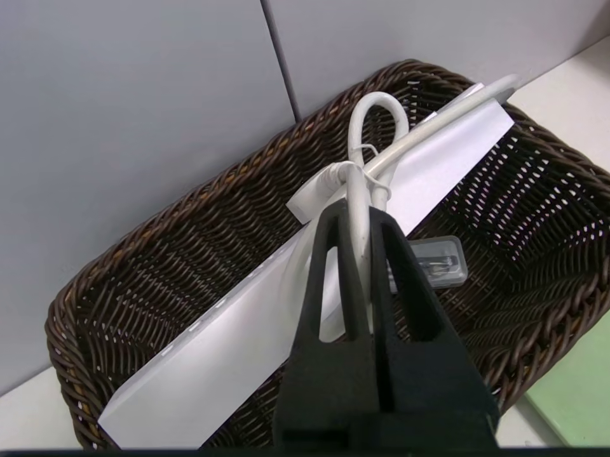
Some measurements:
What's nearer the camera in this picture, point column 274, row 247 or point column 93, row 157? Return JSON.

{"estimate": "point column 93, row 157"}

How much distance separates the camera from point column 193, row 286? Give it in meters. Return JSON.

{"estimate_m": 0.290}

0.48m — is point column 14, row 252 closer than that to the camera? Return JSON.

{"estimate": true}

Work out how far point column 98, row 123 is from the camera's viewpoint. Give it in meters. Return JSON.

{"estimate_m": 0.210}

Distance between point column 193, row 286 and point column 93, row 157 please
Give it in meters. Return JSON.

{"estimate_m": 0.109}

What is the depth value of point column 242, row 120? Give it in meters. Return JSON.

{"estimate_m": 0.253}

